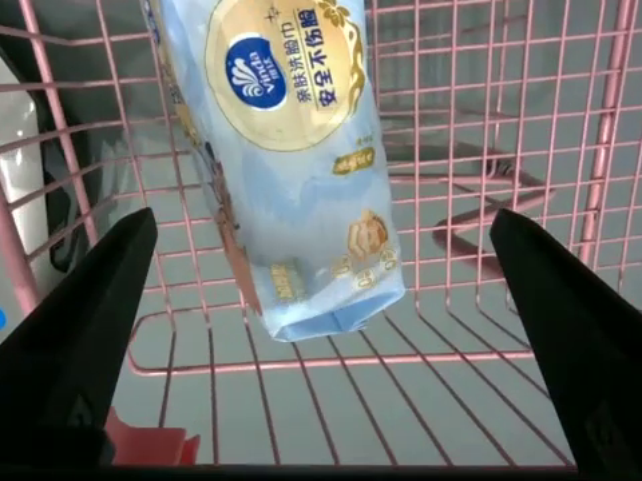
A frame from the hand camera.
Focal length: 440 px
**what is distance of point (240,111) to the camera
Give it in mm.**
151 mm

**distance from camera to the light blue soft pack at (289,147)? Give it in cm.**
15.8 cm

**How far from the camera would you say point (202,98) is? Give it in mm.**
152 mm

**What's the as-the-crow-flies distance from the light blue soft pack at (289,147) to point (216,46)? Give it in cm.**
4.2 cm

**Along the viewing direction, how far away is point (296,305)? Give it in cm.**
18.3 cm

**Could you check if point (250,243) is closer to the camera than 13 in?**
Yep

